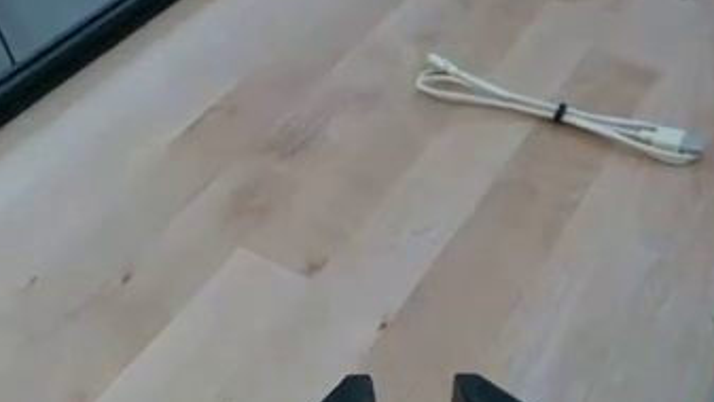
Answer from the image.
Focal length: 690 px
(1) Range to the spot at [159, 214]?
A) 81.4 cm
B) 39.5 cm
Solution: B
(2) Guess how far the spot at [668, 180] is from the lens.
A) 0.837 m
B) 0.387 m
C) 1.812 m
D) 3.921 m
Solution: B
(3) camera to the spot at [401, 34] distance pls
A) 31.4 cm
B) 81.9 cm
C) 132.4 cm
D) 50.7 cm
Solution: D
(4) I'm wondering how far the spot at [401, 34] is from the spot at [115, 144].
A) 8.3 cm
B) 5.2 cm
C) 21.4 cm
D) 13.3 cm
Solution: C
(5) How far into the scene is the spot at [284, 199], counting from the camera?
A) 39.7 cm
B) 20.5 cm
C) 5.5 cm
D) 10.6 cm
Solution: A
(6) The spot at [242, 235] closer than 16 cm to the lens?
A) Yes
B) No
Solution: B
